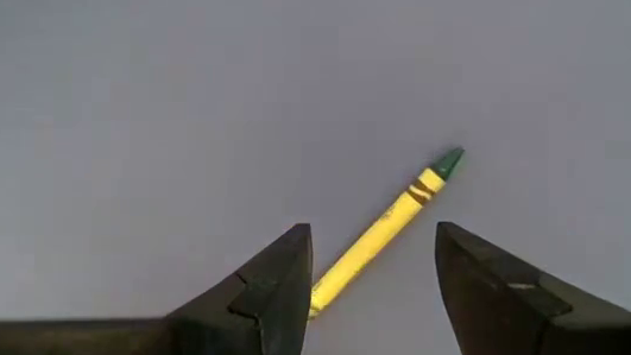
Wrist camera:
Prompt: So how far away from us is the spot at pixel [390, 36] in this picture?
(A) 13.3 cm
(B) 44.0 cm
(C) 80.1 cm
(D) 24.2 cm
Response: (A)

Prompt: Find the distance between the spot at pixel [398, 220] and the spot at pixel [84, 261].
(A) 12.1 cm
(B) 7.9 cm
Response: (A)

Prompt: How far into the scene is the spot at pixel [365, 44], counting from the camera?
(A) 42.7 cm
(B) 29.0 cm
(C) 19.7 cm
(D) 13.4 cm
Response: (D)

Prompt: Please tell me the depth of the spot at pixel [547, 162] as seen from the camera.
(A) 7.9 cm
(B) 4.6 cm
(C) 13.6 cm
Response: (C)

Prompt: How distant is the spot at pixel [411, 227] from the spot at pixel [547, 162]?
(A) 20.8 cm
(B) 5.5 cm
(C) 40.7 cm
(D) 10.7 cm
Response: (B)

